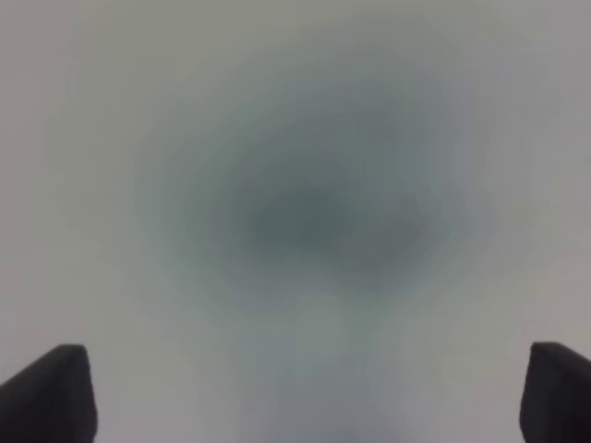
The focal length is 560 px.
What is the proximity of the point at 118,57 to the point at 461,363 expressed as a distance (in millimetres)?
280

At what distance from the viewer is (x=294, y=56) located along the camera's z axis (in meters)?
0.340

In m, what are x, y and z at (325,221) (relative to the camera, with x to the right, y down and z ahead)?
(0.015, -0.002, 0.340)

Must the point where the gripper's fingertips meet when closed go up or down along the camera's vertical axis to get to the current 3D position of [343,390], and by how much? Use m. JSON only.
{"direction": "down", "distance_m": 0.070}

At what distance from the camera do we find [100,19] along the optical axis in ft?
1.162

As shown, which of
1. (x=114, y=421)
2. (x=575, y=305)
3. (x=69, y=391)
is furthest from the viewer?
(x=114, y=421)

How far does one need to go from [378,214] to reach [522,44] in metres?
0.126

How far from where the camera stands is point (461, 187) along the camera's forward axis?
1.081 feet

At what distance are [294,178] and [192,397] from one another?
0.151m

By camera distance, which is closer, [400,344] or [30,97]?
[400,344]

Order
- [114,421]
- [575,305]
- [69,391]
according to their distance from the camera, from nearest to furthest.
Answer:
[69,391] < [575,305] < [114,421]

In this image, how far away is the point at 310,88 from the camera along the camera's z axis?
1.112 feet

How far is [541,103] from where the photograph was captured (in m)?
0.322

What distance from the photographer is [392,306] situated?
0.336m

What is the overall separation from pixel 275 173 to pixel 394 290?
0.331ft

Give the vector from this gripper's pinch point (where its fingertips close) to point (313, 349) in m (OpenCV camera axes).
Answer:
(0.004, 0.046, 0.219)

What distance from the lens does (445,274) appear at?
0.332 metres

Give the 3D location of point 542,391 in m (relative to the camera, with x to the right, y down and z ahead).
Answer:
(0.049, 0.034, 0.116)

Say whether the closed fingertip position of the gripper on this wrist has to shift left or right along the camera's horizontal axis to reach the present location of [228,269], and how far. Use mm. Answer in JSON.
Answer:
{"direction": "left", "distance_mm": 48}

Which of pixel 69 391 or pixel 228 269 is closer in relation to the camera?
pixel 69 391

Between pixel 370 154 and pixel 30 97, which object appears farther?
pixel 30 97

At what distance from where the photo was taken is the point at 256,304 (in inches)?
13.65

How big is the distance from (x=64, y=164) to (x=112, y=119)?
4.3 cm

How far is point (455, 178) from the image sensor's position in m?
0.330

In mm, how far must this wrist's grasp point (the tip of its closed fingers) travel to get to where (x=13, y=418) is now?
59

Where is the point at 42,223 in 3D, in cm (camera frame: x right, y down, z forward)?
(-16.6, -0.1, 36.4)

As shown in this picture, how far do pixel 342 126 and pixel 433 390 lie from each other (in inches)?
6.54
